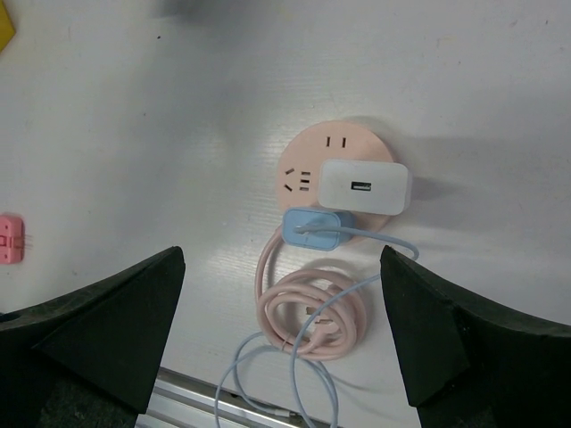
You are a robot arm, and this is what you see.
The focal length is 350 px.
**Question:** Which way, up or down in the image, would the socket at pixel 334,138 have to slide to end up at the plug at pixel 296,218?
**Answer:** down

**Question:** Would the gripper be moving toward the socket at pixel 334,138 if it traveled left? Reply YES or NO.
**Answer:** NO

**Question:** Would a 20 cm advance along the gripper axis move the fingertips beyond the level of the socket at pixel 334,138? Reply YES or NO.
**Answer:** YES

